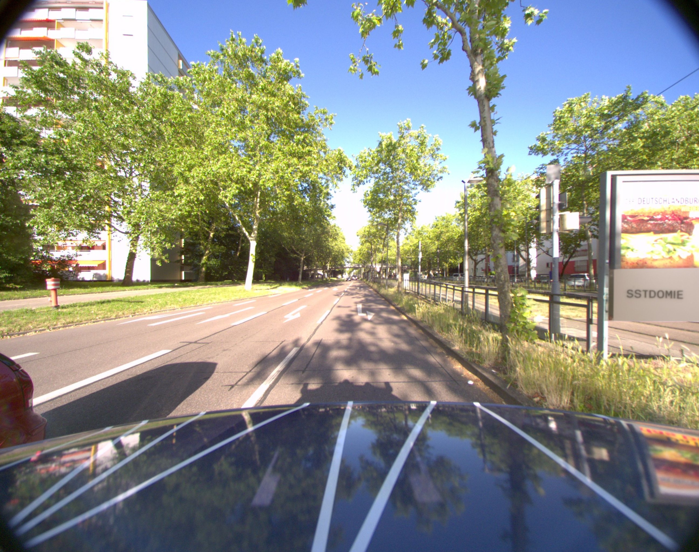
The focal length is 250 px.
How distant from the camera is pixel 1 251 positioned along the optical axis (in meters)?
13.3

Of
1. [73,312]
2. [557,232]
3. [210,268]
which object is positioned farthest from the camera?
[210,268]

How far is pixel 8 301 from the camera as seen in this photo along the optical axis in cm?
1204

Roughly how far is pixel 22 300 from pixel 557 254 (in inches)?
886

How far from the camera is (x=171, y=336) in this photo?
7549 millimetres

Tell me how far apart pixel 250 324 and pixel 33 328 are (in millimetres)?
6584

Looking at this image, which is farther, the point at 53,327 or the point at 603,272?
the point at 53,327

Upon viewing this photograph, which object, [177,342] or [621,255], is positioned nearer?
[621,255]

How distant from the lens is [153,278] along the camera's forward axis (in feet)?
116

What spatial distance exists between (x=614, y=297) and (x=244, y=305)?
52.2 feet

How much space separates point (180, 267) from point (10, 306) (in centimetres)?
3367

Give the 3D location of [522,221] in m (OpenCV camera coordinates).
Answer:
(2.94, -0.97, 4.20)

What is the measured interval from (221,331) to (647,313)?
957cm

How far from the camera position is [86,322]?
30.1 feet

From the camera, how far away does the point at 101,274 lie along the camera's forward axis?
3380 cm

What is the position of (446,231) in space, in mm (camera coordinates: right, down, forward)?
(16550, -8091, 42242)

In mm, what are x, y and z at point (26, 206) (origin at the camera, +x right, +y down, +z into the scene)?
(-19095, -4224, 14449)

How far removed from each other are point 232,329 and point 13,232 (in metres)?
16.3

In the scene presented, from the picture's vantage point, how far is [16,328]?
7750 mm

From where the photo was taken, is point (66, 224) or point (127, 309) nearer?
point (127, 309)

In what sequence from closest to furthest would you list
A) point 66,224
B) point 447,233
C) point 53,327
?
point 53,327
point 66,224
point 447,233

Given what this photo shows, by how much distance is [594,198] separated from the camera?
57.5 ft

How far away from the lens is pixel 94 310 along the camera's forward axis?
35.1ft
